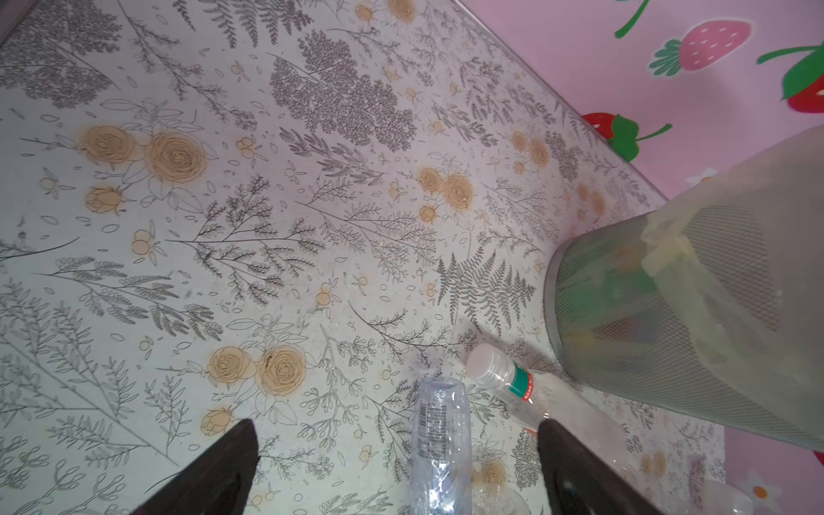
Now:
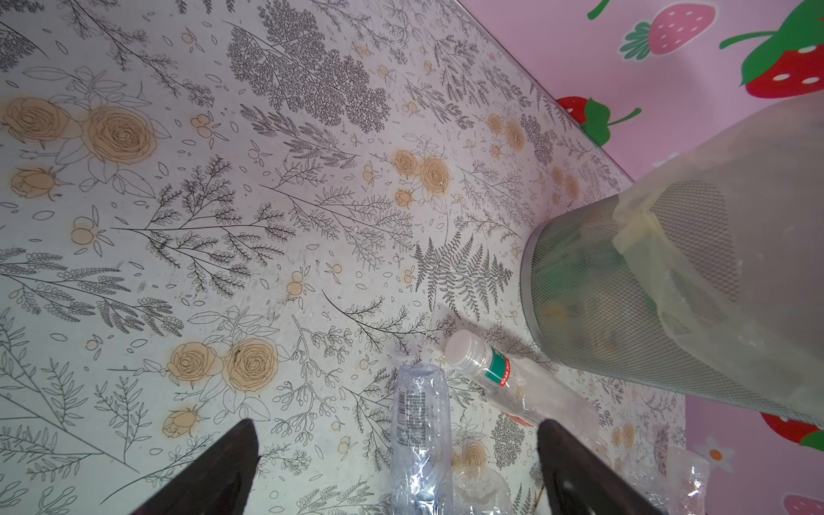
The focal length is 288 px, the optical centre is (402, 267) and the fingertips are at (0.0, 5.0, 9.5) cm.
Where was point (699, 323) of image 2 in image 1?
[737, 352]
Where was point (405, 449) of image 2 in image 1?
[425, 461]
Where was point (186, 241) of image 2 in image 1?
[228, 253]
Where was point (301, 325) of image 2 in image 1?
[328, 334]
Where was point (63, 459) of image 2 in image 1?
[116, 449]
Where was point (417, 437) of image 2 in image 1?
[437, 450]
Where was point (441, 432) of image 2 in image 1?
[461, 446]
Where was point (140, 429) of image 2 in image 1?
[182, 425]
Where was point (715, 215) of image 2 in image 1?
[751, 240]
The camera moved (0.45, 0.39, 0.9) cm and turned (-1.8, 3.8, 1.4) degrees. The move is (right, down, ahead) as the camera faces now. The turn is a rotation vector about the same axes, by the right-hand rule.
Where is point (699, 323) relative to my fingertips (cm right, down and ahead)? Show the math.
Match in image 1: (737, 352)
Lens distortion: small
Without the rotation = (737, 352) rotated by (1.8, -3.8, -1.4) degrees = (695, 329)
Parallax in y = 329 - 323 = 6 px, too small to triangulate
Depth ≈ 21.4 cm
Right of the camera ≈ 22.1 cm
Down from the camera ≈ 3.9 cm
Offset = (right, down, depth) - fingertips = (22.1, 3.9, 21.4) - (0.0, 5.0, 9.5) = (22.1, -1.1, 11.9) cm
Would the fingertips close on that exact spot? no
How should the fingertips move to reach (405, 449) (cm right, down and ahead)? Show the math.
Match in image 1: (425, 461)
Lens distortion: small
Without the rotation = (425, 461) rotated by (1.8, -3.8, -1.4) degrees = (410, 447)
Parallax in x = 410 - 405 = 5 px, too small to triangulate
Depth ≈ 24.6 cm
Right of the camera ≈ 0.3 cm
Down from the camera ≈ 14.5 cm
Offset = (right, down, depth) - fingertips = (0.3, 14.5, 24.6) - (0.0, 5.0, 9.5) = (0.3, 9.5, 15.1) cm
Would the fingertips close on that exact spot? no
